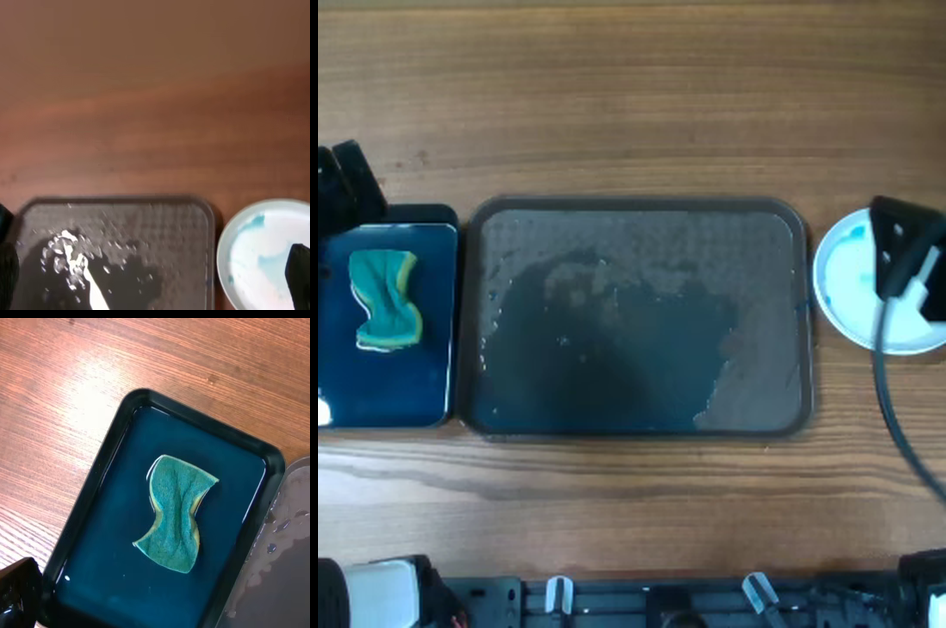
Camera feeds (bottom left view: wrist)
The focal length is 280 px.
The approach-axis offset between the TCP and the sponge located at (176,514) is 7.0in.
